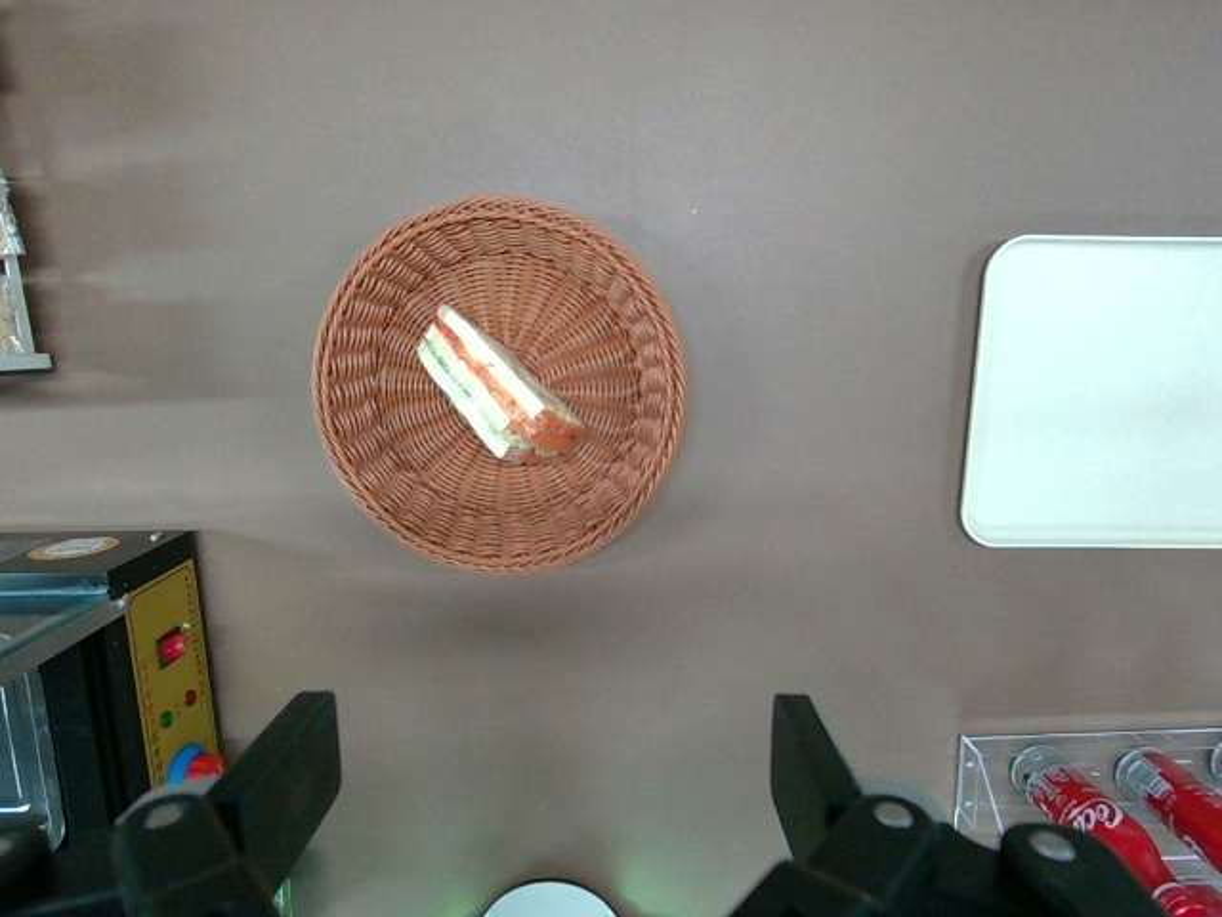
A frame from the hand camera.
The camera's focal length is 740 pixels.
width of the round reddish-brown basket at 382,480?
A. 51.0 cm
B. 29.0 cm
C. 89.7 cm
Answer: B
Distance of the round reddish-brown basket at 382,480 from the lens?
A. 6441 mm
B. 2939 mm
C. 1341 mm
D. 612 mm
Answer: D
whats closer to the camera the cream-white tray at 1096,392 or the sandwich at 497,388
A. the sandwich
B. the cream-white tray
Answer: A
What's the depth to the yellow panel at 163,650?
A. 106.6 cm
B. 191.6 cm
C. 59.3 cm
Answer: C
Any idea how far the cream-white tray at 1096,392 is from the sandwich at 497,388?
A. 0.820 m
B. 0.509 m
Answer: B
